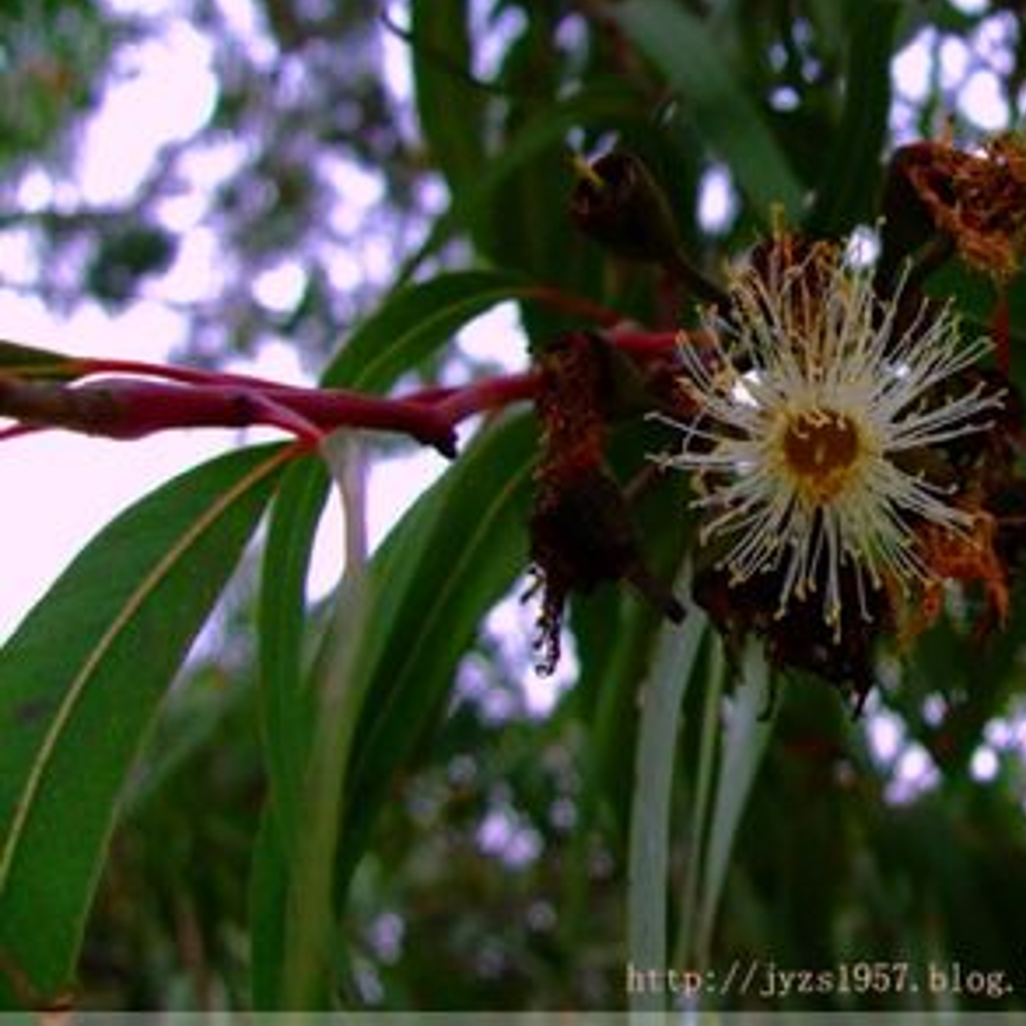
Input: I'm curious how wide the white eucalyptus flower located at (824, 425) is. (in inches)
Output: The estimated width of the white eucalyptus flower located at (824, 425) is 1.2 inches.
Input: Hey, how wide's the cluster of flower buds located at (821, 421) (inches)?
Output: The true width of the cluster of flower buds located at (821, 421) is 2.0 inches.
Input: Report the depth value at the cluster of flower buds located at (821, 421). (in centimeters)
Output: The cluster of flower buds located at (821, 421) sits 26.6 centimeters from the camera.
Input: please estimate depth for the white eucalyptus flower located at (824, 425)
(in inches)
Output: In camera coordinates, the white eucalyptus flower located at (824, 425) has a depth of 10.5 inches.
